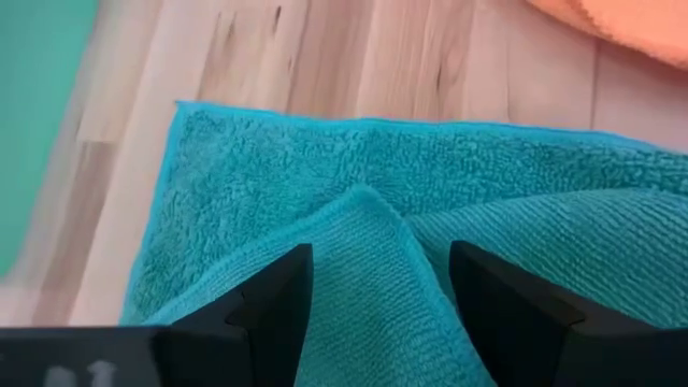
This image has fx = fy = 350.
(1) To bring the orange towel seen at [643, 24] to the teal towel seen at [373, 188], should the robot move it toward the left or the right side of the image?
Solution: left
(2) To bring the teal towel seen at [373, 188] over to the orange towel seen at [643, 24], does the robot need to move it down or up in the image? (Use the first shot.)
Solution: up
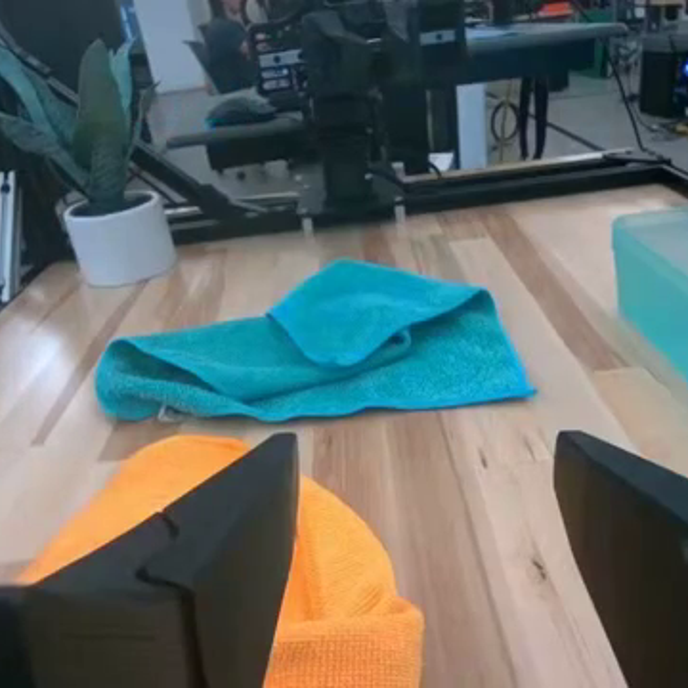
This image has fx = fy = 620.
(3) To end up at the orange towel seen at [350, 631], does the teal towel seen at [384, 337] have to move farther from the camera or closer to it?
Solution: closer
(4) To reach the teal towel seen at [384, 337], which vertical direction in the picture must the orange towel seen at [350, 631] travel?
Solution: up
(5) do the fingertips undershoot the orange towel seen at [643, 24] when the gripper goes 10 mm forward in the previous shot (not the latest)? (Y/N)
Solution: Y
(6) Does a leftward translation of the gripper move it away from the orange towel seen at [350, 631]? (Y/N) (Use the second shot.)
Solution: N
